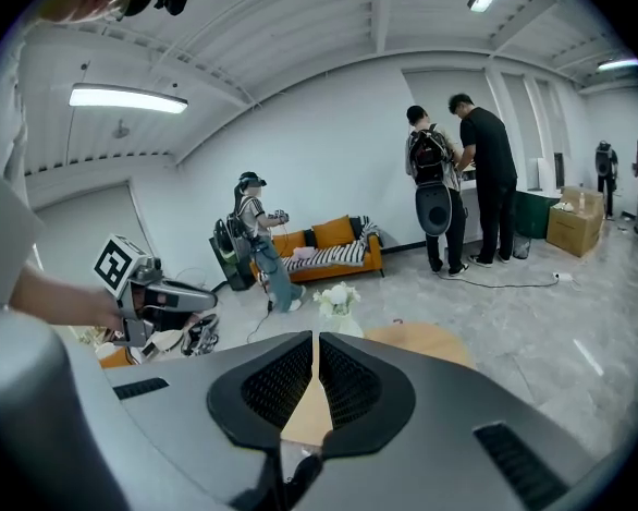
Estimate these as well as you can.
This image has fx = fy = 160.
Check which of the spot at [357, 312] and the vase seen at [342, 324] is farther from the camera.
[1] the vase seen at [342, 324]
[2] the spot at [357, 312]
2
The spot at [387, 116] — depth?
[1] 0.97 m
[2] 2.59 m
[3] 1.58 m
3
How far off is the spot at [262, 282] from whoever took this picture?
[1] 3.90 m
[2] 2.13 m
2
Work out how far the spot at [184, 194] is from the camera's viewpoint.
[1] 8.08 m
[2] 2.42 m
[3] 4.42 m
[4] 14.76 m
2
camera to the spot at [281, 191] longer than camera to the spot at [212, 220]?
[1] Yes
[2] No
2
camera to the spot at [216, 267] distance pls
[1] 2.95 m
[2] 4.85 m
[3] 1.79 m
1
